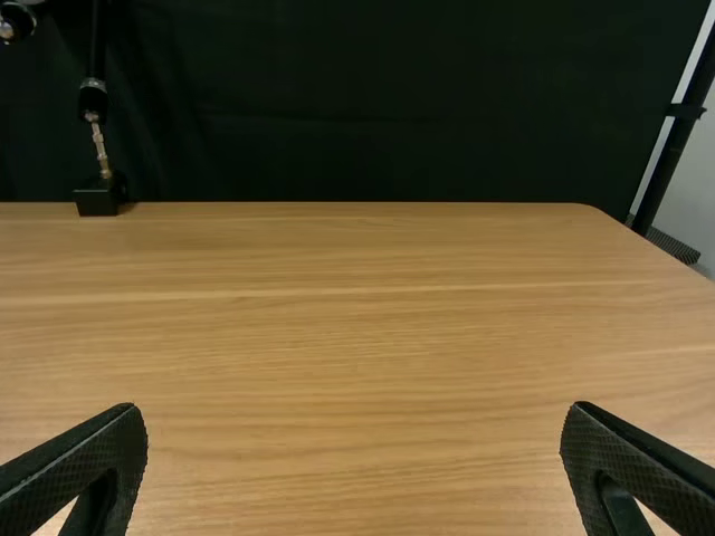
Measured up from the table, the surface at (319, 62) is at 17.1 cm.
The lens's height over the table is 23.4 cm.
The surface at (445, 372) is 0.0 cm above the table.
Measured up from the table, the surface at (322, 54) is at 18.3 cm.
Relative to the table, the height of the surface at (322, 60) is 17.5 cm.
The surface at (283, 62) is 16.9 cm above the table.
